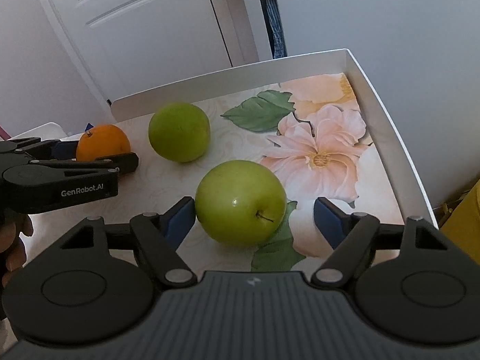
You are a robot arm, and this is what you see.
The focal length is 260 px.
Question: Seen from the camera, does the big orange at [101, 141] have to move closer or farther to get over to the big green apple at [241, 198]?
Answer: closer

Question: Would a person carrying the big orange at [101, 141] over to the big green apple have to move it toward the right or the left side of the photo?
Answer: right

Question: Would the big green apple be too wide to fit between fingers spread 7.7 centimeters apart?
Answer: nope

Question: Relative to the big orange at [101, 141], is the big green apple up or down in the image?
Answer: down

